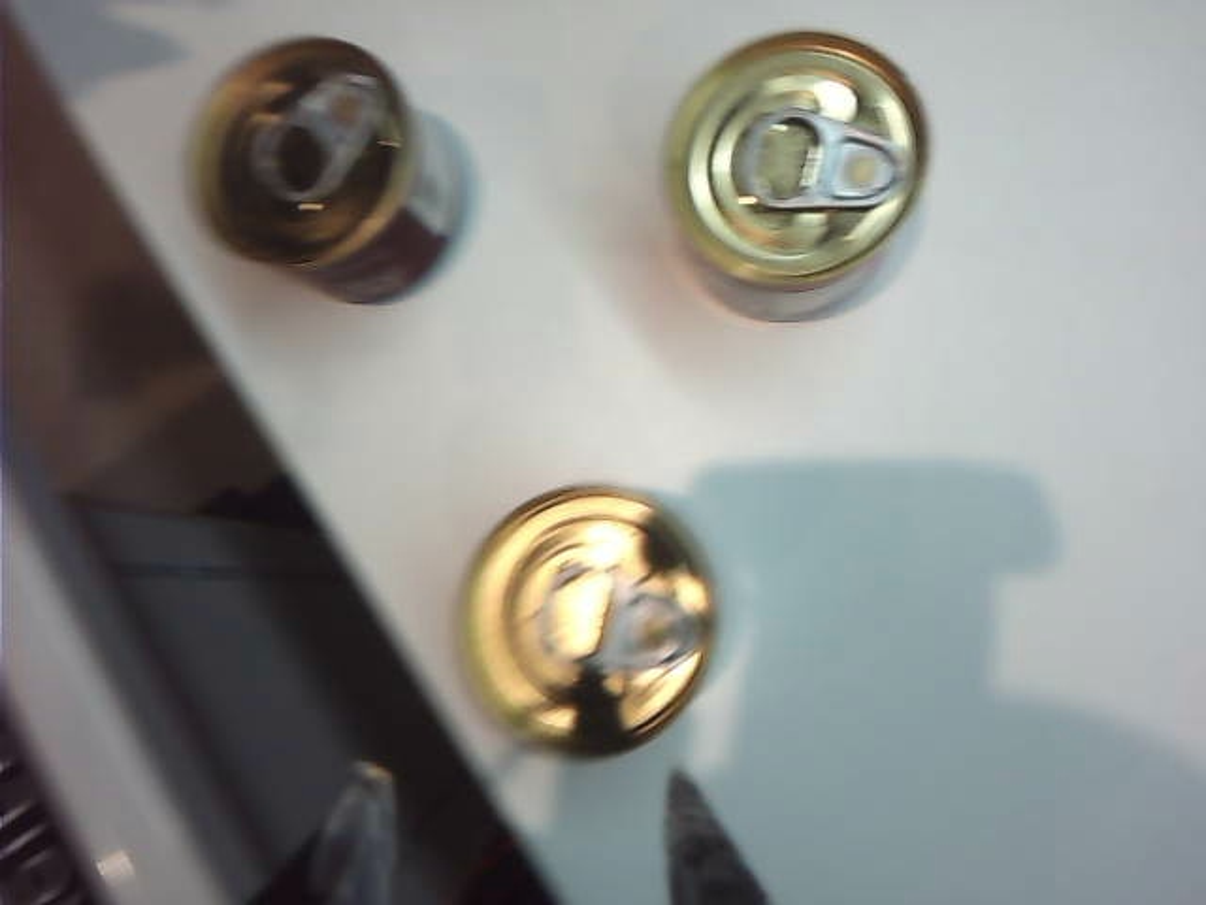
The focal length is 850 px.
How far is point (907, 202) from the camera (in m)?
0.179
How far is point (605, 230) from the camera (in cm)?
22.7
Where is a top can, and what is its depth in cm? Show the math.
Location: (798, 136)
Opposite edges: (700, 252), (889, 62)
Size in the image = sqrt((889 - 700)^2 + (252 - 62)^2) = 268 px
Physical size: about 5.4 cm
Distance = focal length * physical size / size in the image = 850 * 5.4 / 268 = 17.1 cm
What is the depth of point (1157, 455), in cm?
20.0
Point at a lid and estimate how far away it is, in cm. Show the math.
Location: (588, 626)
Opposite edges: (590, 489), (590, 753)
Size in the image = 753 - 489 = 264 px
Physical size: about 5.5 cm
Distance = focal length * physical size / size in the image = 850 * 5.5 / 264 = 17.7 cm
